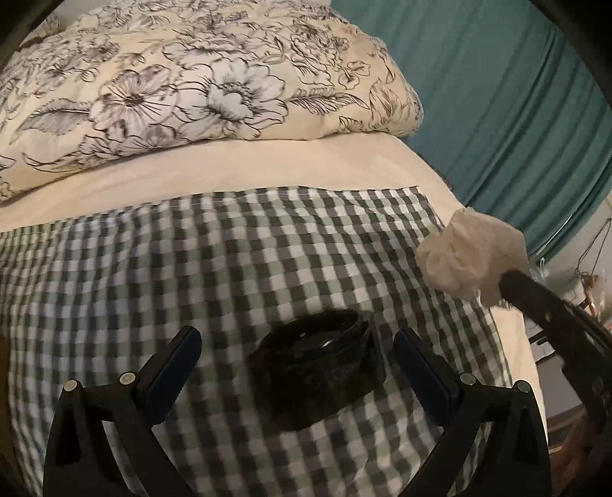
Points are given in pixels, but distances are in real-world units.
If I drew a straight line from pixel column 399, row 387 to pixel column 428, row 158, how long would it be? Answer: 1725 mm
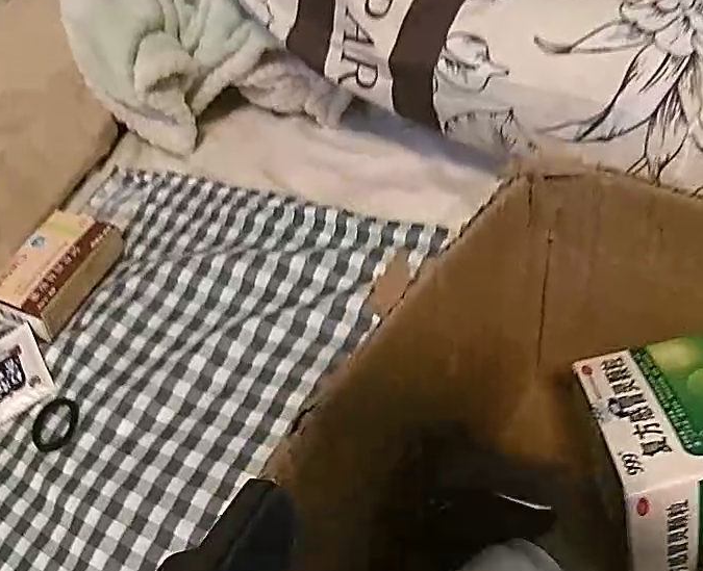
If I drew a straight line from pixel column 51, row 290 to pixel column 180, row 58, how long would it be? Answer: 266 mm
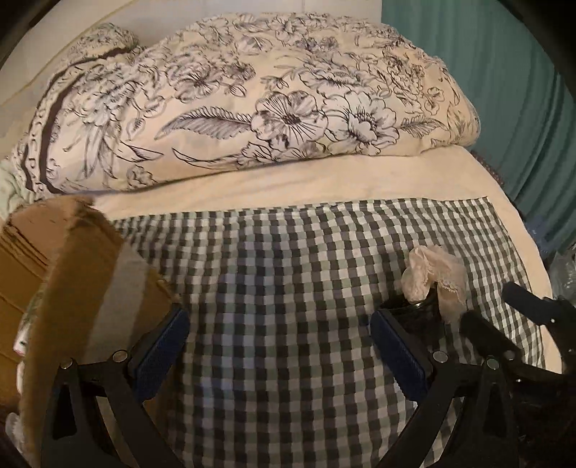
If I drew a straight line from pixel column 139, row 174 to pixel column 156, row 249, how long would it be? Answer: 134 mm
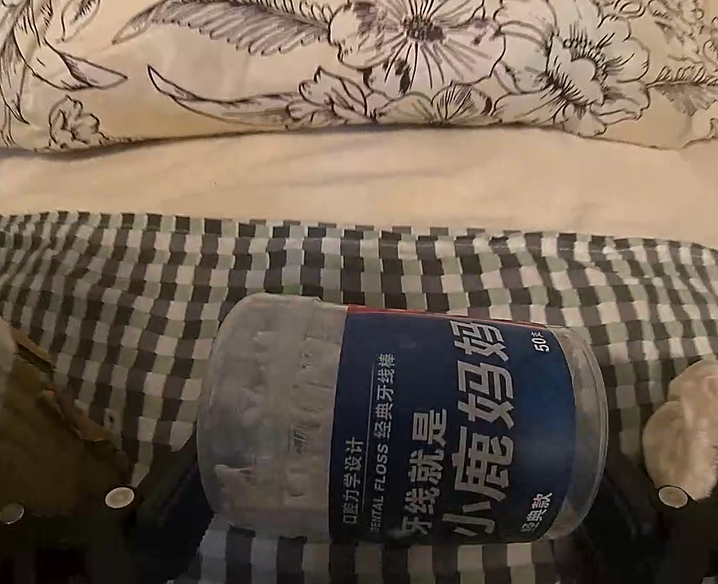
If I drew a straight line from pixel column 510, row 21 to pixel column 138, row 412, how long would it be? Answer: 291 mm
